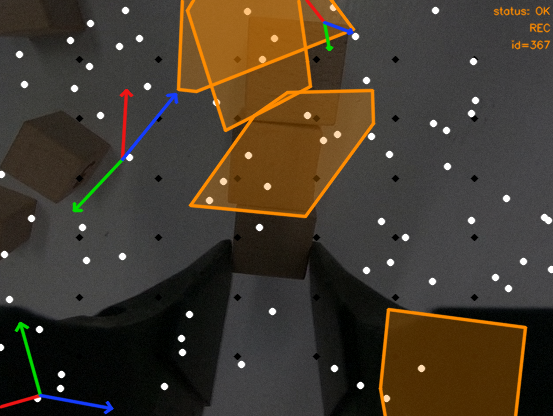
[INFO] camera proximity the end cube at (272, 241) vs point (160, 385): point (160, 385)
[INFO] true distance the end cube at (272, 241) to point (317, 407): 21.7 centimetres
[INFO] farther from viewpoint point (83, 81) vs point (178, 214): point (178, 214)
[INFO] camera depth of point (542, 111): 18.1 centimetres
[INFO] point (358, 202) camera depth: 20.4 centimetres
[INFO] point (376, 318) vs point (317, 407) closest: point (376, 318)
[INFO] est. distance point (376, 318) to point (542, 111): 18.2 centimetres
